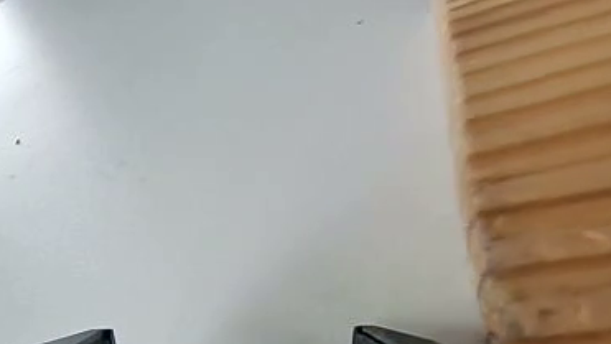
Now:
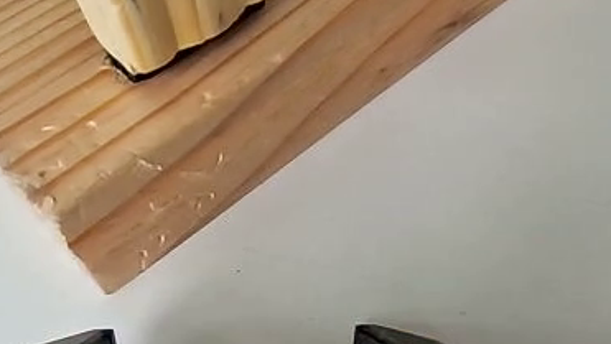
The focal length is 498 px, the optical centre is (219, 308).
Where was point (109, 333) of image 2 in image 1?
on the gripper
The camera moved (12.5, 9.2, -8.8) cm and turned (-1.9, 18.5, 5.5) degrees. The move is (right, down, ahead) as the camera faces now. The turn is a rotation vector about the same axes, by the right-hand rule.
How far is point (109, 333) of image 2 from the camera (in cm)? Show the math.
Same point in image 1: it moves with the camera, so can't triangulate
Estimated depth ≈ 9.4 cm
